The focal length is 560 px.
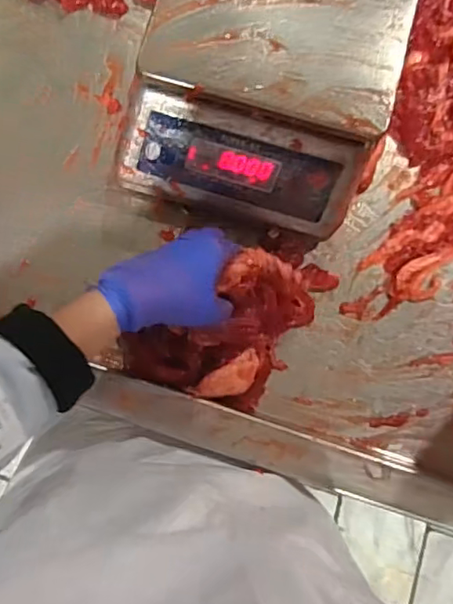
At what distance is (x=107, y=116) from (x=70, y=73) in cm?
6.6

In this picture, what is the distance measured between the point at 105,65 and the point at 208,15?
149mm

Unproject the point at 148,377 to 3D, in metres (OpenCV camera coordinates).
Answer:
(-0.075, 0.067, 0.513)

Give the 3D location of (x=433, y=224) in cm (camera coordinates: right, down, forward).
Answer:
(19.7, -8.0, 60.4)

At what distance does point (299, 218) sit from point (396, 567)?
3.575ft

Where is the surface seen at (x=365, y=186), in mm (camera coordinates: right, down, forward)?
(137, -122, 614)

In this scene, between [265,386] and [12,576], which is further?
[265,386]

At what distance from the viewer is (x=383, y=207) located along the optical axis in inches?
24.03

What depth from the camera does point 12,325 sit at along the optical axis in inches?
14.59

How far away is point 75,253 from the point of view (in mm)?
554

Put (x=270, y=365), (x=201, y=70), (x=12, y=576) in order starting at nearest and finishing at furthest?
(x=12, y=576) < (x=201, y=70) < (x=270, y=365)

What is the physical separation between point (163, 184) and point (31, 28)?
24.6 cm

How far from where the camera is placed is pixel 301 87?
49.2 centimetres

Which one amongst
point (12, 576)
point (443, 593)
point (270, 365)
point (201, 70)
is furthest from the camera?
point (443, 593)

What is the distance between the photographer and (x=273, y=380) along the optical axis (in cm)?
56.3

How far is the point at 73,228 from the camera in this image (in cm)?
55.5

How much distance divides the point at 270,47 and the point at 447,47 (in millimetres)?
236

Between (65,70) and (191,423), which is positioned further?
(65,70)

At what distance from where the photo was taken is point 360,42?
1.663 ft

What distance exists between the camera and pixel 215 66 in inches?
18.95

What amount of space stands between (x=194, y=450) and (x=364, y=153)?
1.004ft

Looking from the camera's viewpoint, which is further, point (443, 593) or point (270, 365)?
point (443, 593)

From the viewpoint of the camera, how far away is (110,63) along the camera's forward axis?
0.58 m
